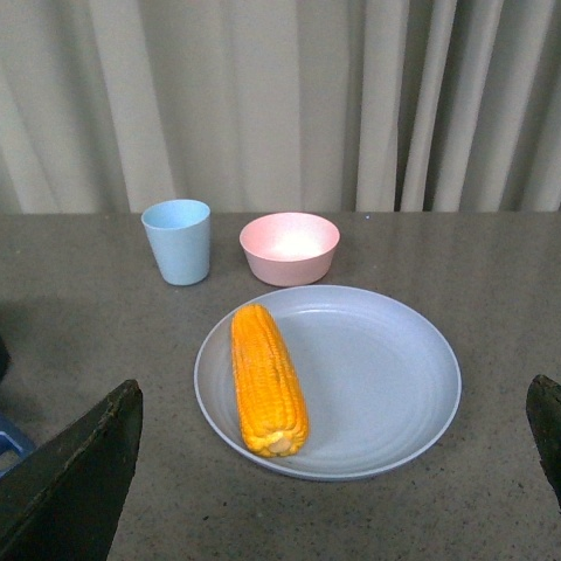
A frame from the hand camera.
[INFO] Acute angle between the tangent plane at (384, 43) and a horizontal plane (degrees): 87°
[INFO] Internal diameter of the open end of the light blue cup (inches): 2.7 inches
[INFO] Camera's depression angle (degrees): 33°
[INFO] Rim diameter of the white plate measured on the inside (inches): 8.4 inches
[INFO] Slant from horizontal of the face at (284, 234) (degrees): 58°
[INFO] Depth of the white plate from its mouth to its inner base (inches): 0.9 inches
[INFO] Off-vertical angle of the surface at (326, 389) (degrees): 89°
